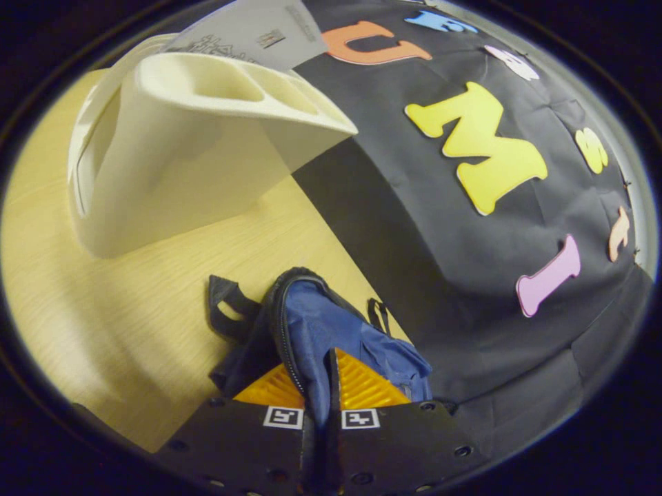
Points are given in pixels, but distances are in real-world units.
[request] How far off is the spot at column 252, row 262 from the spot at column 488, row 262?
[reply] 53.5 cm
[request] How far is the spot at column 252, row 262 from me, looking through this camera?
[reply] 25.8 cm
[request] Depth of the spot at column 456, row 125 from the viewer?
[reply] 40.3 cm
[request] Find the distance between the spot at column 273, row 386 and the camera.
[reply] 8.7 cm
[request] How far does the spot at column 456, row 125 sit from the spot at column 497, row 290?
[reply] 49.7 cm
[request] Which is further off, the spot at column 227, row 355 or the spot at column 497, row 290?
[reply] the spot at column 497, row 290
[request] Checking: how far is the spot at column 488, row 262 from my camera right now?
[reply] 45.6 cm
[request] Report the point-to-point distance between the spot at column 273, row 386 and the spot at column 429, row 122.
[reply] 60.9 cm
